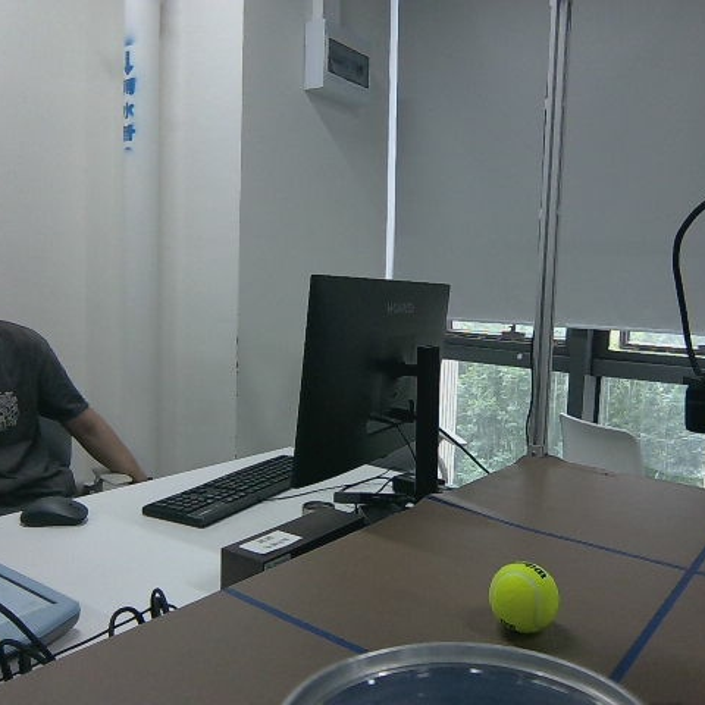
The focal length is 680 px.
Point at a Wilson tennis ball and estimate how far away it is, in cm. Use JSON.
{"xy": [523, 588], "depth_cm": 65.6}
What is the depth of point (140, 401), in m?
2.546
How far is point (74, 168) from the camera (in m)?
2.449
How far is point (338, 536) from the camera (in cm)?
102.7
